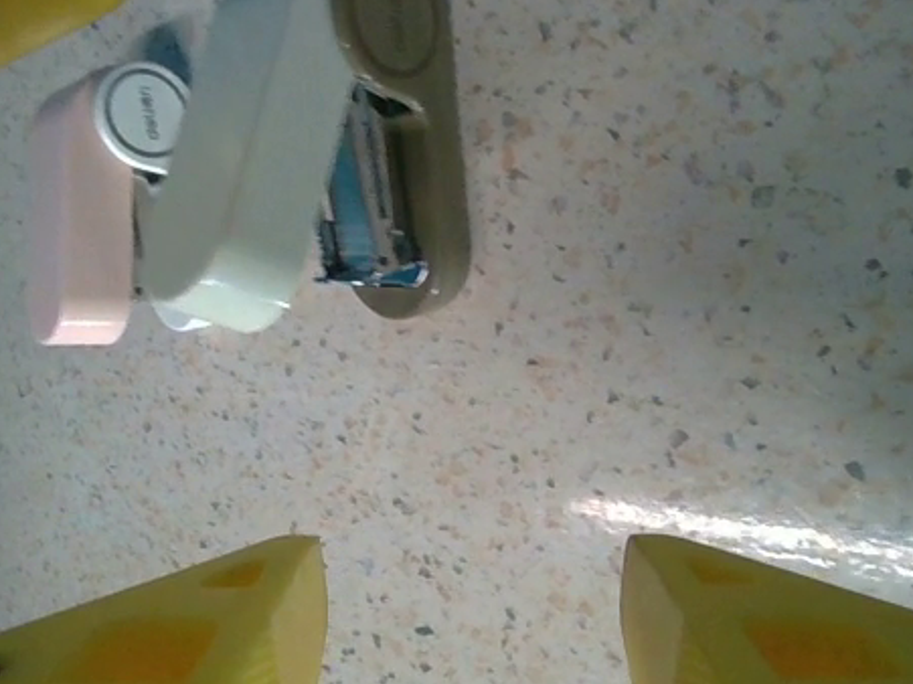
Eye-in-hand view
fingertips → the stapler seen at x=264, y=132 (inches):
2.6
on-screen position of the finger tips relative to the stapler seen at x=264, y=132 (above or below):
below
